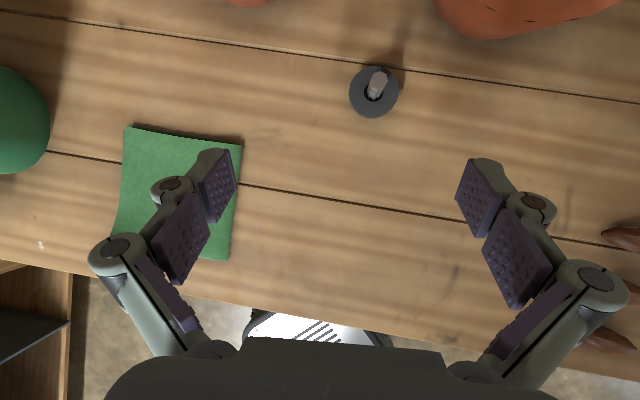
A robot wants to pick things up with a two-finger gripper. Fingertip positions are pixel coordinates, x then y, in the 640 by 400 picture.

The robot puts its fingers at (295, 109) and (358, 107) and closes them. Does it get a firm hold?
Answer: No

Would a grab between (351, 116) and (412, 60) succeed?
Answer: Yes

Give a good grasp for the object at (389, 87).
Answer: [[337, 95], [416, 92]]

